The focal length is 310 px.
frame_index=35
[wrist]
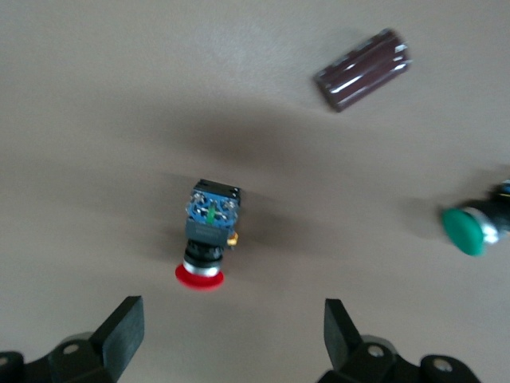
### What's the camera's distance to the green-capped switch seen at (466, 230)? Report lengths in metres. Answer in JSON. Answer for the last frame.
{"value_m": 0.223}

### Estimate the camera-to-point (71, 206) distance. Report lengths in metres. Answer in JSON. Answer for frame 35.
{"value_m": 0.244}

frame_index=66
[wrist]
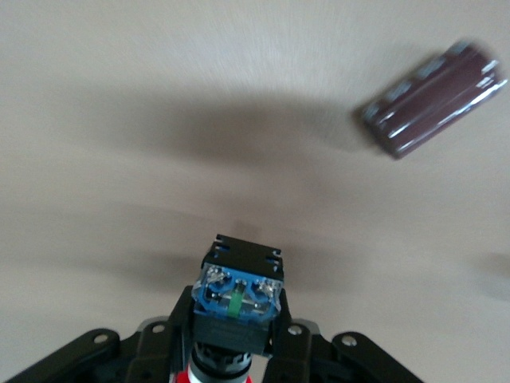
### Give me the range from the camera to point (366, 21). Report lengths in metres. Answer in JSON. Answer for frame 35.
{"value_m": 0.201}

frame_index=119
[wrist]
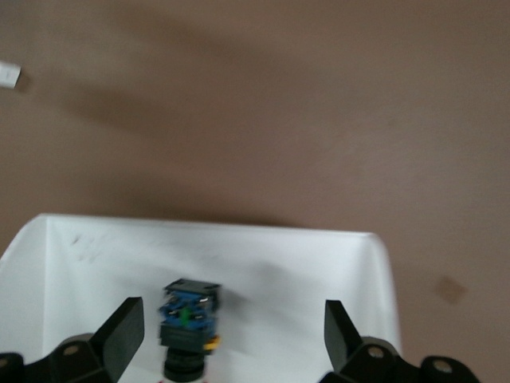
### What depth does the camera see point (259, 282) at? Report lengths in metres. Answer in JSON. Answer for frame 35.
{"value_m": 0.264}

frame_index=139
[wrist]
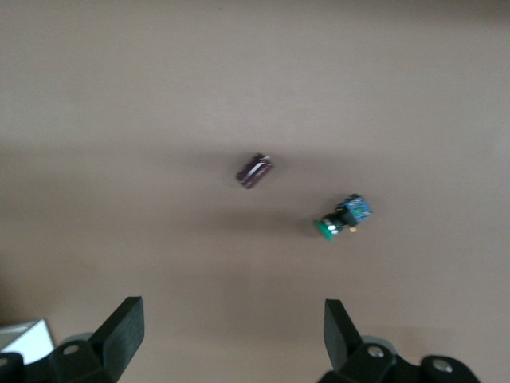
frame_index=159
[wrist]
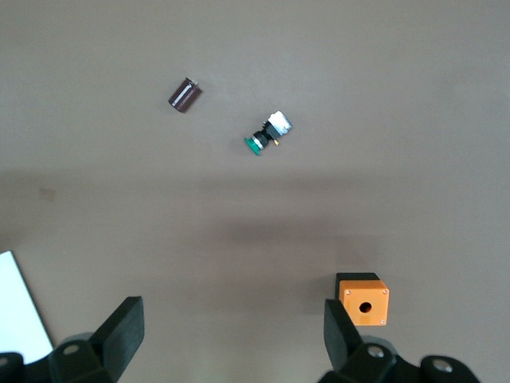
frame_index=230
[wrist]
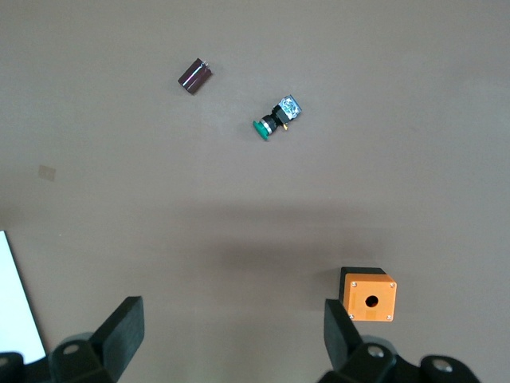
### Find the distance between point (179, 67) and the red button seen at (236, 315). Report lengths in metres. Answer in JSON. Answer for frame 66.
{"value_m": 0.120}

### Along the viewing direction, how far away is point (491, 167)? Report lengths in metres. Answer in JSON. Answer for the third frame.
{"value_m": 0.337}

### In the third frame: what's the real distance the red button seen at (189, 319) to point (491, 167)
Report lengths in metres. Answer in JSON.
{"value_m": 0.350}

